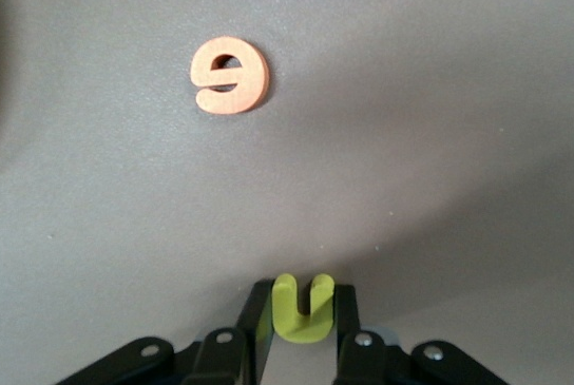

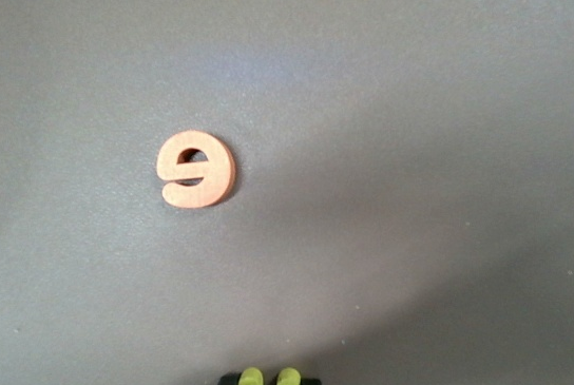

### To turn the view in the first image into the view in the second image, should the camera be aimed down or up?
up

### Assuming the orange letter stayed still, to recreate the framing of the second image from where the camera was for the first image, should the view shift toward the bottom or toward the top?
toward the top

